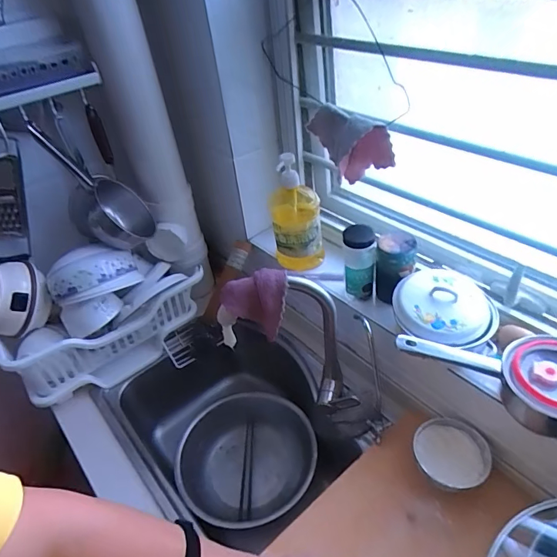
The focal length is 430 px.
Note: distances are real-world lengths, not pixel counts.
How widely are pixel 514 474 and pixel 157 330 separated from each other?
0.777 metres

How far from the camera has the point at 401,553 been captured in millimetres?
642

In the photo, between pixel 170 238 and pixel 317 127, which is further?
pixel 170 238

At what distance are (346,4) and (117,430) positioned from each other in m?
0.961

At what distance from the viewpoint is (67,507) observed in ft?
1.259

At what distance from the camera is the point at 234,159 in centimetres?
96.3

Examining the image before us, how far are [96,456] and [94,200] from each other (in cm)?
55.4

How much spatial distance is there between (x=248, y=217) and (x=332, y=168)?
0.359 m

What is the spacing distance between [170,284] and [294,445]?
48.5 centimetres

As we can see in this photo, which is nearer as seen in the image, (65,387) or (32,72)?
(32,72)

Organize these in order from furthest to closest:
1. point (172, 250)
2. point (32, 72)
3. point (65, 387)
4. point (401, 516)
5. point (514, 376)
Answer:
point (172, 250)
point (65, 387)
point (32, 72)
point (401, 516)
point (514, 376)

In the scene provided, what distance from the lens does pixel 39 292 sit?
0.898 m

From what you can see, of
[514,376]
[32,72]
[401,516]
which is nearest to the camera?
[514,376]

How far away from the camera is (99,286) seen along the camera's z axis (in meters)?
0.852

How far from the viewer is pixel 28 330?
900mm

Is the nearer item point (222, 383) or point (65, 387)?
point (65, 387)

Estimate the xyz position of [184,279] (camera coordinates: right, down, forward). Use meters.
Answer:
(-0.209, 0.002, 0.949)

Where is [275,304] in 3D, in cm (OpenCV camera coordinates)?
(-0.5, 4.2, 68.0)

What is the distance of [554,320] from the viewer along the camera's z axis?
73.1cm

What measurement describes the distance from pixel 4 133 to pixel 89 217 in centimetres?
20.9

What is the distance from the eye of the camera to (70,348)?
879 millimetres

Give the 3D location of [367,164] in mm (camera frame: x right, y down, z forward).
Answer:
(163, -209, 779)

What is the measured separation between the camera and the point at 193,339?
1037 mm
